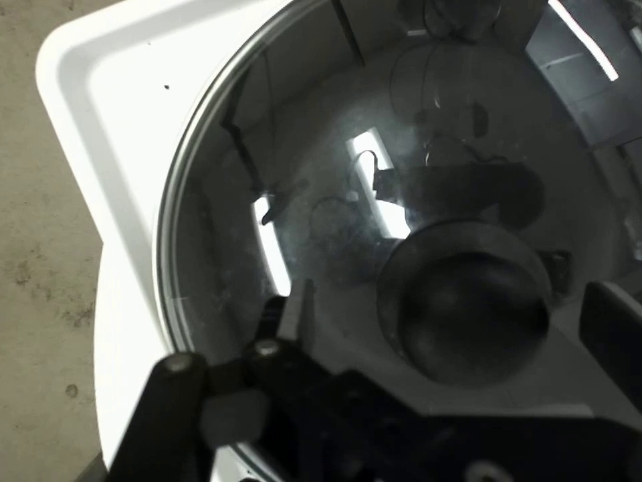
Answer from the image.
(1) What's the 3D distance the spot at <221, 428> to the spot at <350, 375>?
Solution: 3.4 cm.
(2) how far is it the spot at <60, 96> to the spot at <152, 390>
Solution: 28.5 cm.
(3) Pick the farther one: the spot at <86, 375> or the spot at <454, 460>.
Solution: The spot at <86, 375>.
